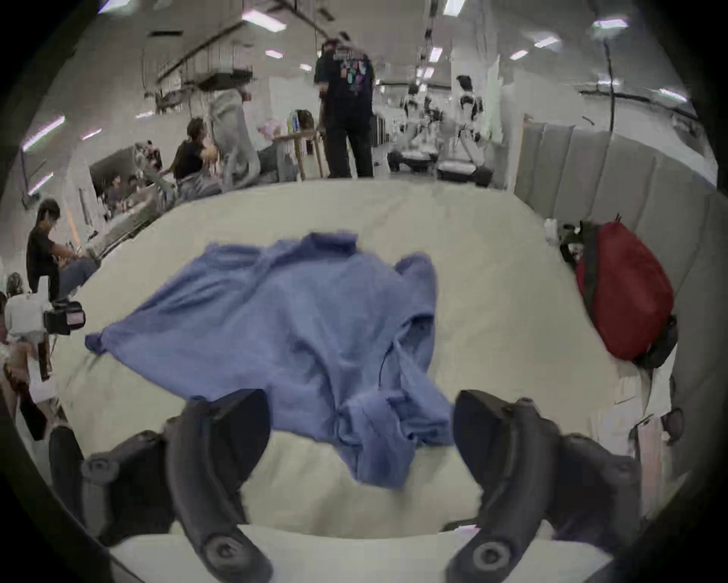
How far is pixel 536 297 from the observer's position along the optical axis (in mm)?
304

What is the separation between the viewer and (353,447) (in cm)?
16.9

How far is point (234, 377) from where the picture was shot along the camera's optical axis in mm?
217

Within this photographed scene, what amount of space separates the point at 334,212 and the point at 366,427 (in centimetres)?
57.0

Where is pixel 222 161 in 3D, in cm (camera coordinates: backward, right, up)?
(-104.0, -91.9, 84.4)

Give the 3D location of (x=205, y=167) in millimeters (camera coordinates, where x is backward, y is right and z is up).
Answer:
(-1042, -1072, 838)

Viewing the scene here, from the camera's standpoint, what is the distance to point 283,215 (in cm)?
62.5

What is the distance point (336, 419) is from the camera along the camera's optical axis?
7.52 inches

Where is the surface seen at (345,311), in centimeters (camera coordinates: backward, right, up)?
(-29.3, -2.6, -2.7)

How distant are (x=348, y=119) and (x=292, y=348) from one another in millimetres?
1733

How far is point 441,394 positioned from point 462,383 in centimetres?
3.0

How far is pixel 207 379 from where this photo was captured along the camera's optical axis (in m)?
0.211

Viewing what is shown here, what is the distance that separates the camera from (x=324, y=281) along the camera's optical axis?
1.110 ft

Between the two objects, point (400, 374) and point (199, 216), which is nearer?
point (400, 374)

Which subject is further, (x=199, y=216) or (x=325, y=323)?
(x=199, y=216)

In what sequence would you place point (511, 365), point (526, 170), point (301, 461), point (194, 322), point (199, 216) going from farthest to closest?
point (199, 216)
point (526, 170)
point (194, 322)
point (511, 365)
point (301, 461)

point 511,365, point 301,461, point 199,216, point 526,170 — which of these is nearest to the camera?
point 301,461

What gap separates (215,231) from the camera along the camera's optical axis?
59.0 centimetres

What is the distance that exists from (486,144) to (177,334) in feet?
11.274

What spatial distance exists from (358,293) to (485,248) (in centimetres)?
32.1

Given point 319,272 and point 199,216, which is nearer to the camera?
point 319,272

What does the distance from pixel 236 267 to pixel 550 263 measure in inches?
27.60

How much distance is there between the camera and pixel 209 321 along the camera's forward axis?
0.286 metres
